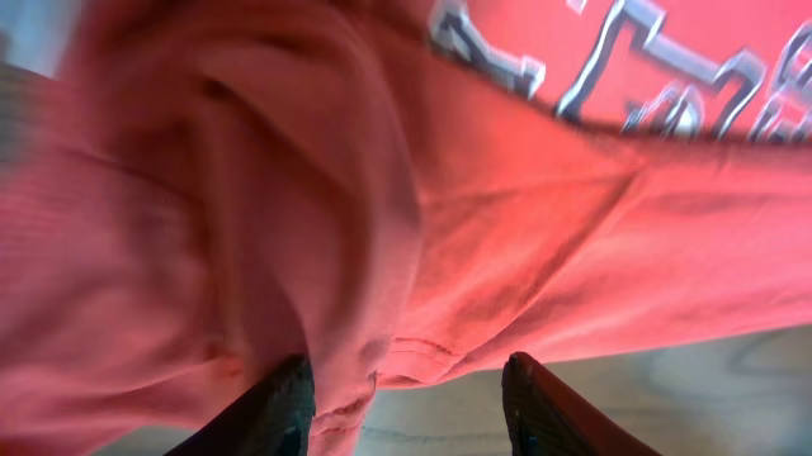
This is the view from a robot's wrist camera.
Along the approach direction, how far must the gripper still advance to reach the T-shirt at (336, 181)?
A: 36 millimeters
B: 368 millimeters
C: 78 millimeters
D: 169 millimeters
A
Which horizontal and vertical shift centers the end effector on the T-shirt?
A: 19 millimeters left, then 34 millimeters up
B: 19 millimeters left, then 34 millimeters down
A
